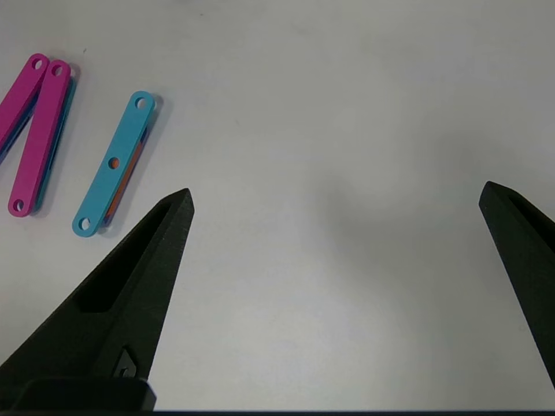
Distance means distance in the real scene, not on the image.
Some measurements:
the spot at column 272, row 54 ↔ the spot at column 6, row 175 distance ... 24.0 centimetres
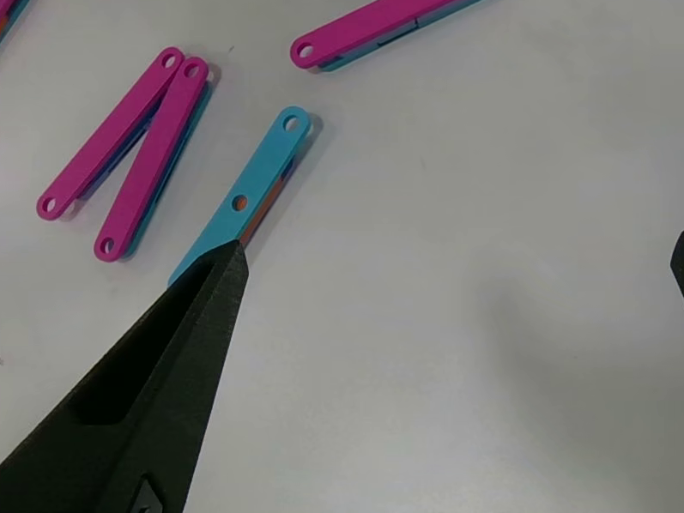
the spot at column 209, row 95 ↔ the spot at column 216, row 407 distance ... 18.3 centimetres
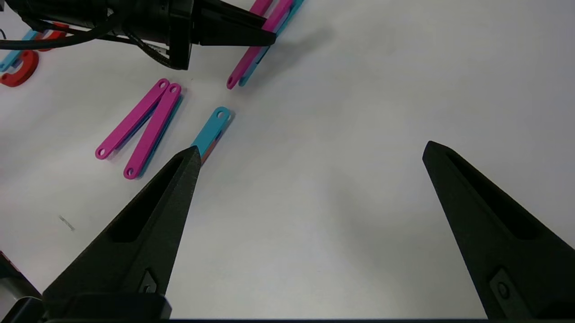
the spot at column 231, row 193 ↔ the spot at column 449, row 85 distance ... 24.6 centimetres
